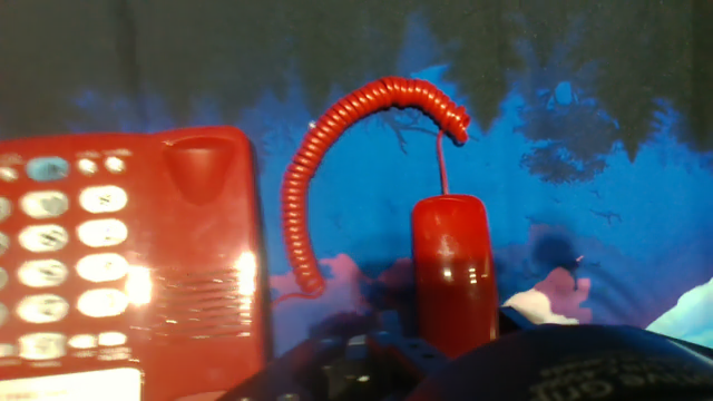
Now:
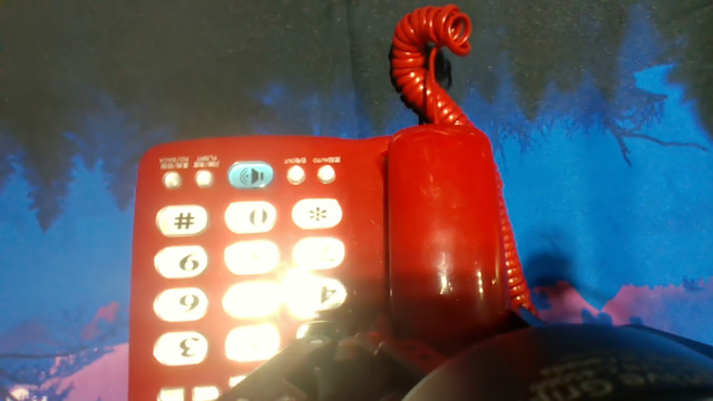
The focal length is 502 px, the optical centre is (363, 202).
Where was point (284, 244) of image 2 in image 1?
[73, 226]
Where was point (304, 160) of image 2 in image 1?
[95, 155]
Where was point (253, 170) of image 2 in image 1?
[50, 165]
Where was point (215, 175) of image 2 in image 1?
[16, 170]
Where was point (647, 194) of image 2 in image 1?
[422, 180]
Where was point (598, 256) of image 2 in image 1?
[378, 234]
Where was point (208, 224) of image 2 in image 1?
[9, 211]
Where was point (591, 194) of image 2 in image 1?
[371, 180]
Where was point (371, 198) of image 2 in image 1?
[154, 187]
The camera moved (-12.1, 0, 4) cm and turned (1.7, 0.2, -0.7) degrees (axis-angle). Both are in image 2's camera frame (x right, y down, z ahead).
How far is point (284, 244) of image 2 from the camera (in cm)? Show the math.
Same point in image 1: (73, 226)
Lens distortion: small
Without the rotation = (73, 226) rotated by (-1.7, -0.2, 0.7) degrees = (70, 237)
Parallax in x = 70 - 284 = -214 px
Pixels from centre = 70 - 363 = -293 px
Depth = (focal length * move right - pixels from centre * move ahead) / parallax = (502 * (-12.1) - (-293) * 4) / (-214) = (-6074.2 - (-1172)) / (-214) = -4902.2 / (-214) = 22.9 cm
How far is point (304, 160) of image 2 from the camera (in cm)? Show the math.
Same point in image 1: (95, 155)
Lens distortion: small
Without the rotation = (95, 155) rotated by (-1.7, -0.2, 0.7) degrees = (94, 167)
Parallax in x = 94 - 304 = -210 px
Pixels from centre = 94 - 363 = -269 px
Depth = (focal length * move right - pixels from centre * move ahead) / parallax = (502 * (-12.1) - (-269) * 4) / (-210) = (-6074.2 - (-1076)) / (-210) = -4998.2 / (-210) = 23.8 cm
